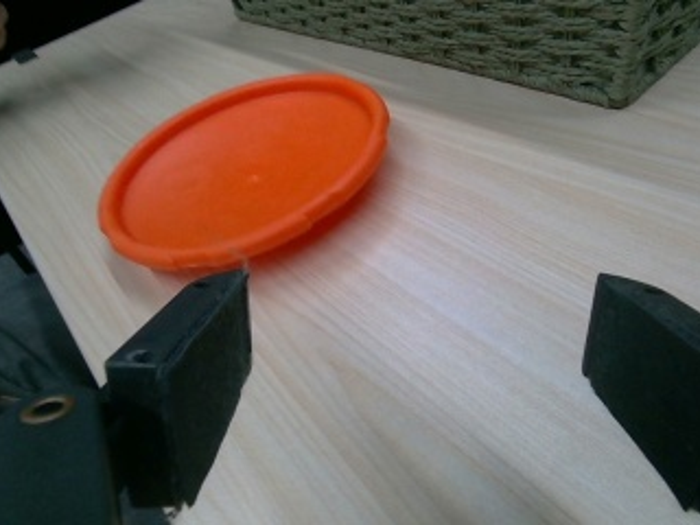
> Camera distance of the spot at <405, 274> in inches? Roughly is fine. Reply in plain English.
The camera is 7 inches from the spot at <405, 274>.
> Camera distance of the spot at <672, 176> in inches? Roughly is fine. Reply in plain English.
The camera is 7 inches from the spot at <672, 176>.
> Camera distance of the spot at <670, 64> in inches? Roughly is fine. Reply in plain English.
The camera is 9 inches from the spot at <670, 64>.
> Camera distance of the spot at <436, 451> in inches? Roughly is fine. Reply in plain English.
The camera is 5 inches from the spot at <436, 451>.
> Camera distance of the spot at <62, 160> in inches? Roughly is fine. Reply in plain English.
The camera is 13 inches from the spot at <62, 160>.
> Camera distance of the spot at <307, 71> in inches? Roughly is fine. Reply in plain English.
The camera is 13 inches from the spot at <307, 71>.
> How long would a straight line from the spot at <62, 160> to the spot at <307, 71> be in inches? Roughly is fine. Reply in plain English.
Around 7 inches.
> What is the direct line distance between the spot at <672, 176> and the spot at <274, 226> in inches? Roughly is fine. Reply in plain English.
Best guess: 6 inches.
